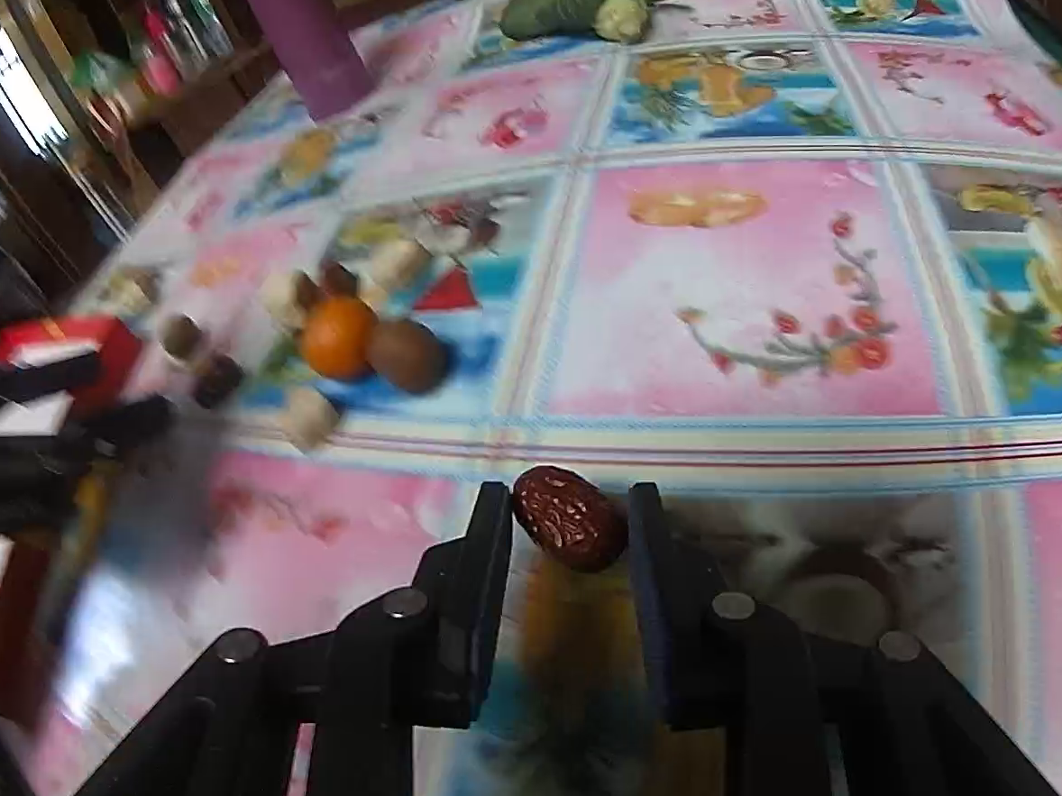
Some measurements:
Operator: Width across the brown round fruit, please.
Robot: 30 mm.
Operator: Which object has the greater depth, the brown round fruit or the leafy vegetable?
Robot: The leafy vegetable.
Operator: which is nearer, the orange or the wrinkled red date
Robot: The wrinkled red date.
